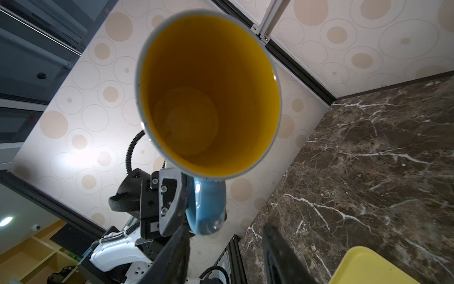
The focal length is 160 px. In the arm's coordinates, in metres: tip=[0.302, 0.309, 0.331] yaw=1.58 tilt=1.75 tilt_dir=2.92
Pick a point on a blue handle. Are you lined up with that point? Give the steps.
Blue handle: at (205, 210)
Spot straight below the gripper: (224, 231)
Error right in the image: about 0.001 m
Error up in the image: about 0.004 m
Image right, in the arm's axes = (cos(yaw), sin(yaw)) = (cos(1.58), sin(1.58)) = (-0.009, 1.000)
Image up, in the arm's axes = (-sin(yaw), cos(yaw)) = (-1.000, -0.009)
Move = error right * image right + error up * image up = 0.001 * (-0.009, 1.000) + 0.004 * (-1.000, -0.009) = (-0.004, 0.001) m
Goal = tip + move = (0.302, 0.309) + (-0.004, 0.001) = (0.298, 0.310) m
Length of the move = sqrt((-0.004)^2 + 0.001^2) = 0.004 m
Lined up (within 0.02 m)? 0.004 < 0.02, so yes
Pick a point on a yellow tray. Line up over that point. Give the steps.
Yellow tray: at (363, 267)
Spot straight below the gripper: (224, 231)
Error right in the image: about -0.001 m
Error up in the image: about 0.155 m (measured in the arm's xy plane; from this camera angle, the point appears below the landing spot)
Image right, in the arm's axes = (cos(yaw), sin(yaw)) = (cos(1.58), sin(1.58)) = (-0.009, 1.000)
Image up, in the arm's axes = (-sin(yaw), cos(yaw)) = (-1.000, -0.009)
Move = error right * image right + error up * image up = -0.001 * (-0.009, 1.000) + 0.155 * (-1.000, -0.009) = (-0.155, -0.002) m
Goal = tip + move = (0.302, 0.309) + (-0.155, -0.002) = (0.147, 0.307) m
Length of the move = sqrt((-0.155)^2 + (-0.002)^2) = 0.155 m
Lined up to begin with (within 0.02 m)? 0.155 >= 0.02, so no
